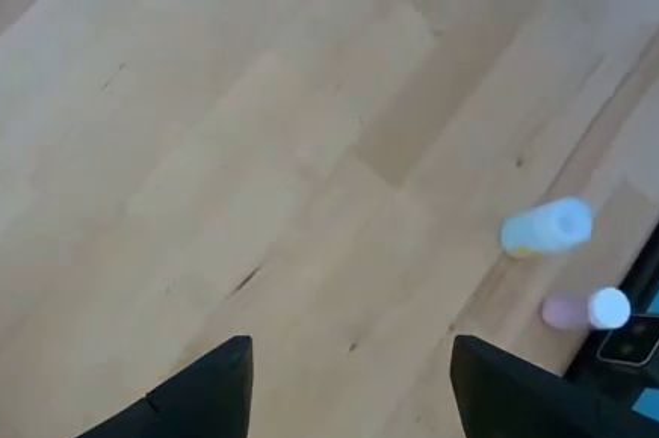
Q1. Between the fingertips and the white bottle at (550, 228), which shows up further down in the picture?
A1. the fingertips

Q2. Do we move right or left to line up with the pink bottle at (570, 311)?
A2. right

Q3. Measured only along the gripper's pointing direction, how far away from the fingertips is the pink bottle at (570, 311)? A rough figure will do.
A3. 8 in

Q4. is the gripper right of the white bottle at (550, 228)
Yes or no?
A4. no

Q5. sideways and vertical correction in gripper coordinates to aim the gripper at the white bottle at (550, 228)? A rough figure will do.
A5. 6 in to the right; 1 in down

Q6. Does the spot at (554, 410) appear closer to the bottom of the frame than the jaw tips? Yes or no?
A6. yes

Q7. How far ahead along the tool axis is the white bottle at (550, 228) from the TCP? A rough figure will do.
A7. 9 in

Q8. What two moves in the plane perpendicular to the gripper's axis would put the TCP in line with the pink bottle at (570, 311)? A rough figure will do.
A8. 7 in to the right; 3 in down

